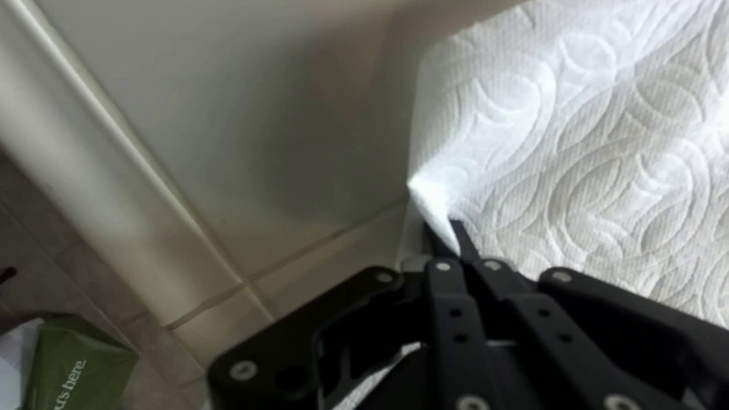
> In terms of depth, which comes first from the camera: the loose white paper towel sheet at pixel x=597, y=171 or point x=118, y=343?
The loose white paper towel sheet at pixel x=597, y=171
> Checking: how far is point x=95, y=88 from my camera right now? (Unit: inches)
About 6.4 in
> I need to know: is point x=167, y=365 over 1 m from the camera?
Yes
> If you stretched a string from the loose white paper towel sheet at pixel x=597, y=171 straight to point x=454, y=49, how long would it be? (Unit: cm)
About 6.9 cm
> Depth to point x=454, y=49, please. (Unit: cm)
About 14.2 cm
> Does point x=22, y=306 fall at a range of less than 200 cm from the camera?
Yes
